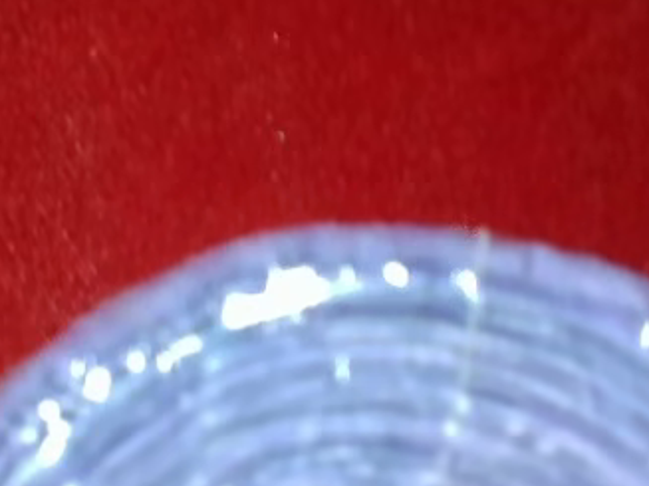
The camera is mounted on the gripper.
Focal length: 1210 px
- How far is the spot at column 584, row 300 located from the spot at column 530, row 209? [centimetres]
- 12.2 cm.
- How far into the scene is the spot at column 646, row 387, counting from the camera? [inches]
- 2.6 in.
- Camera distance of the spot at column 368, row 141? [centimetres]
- 19.2 cm.
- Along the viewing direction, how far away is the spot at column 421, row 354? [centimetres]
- 6.7 cm.
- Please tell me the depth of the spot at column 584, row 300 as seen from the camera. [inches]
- 2.7 in.
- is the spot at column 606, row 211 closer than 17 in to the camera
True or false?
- True.
